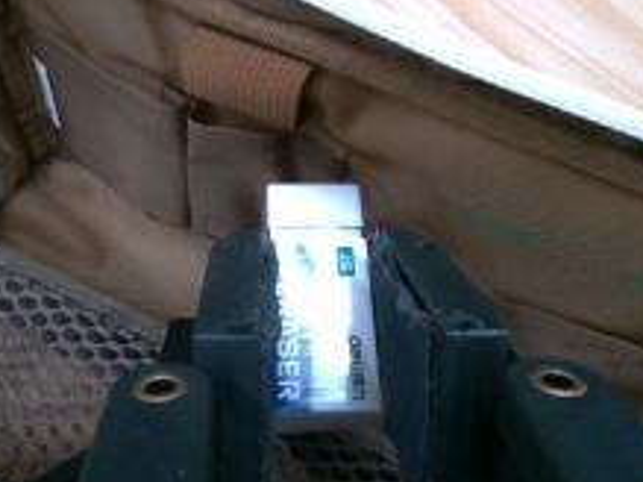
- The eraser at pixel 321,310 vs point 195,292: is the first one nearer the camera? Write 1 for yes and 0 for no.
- 1
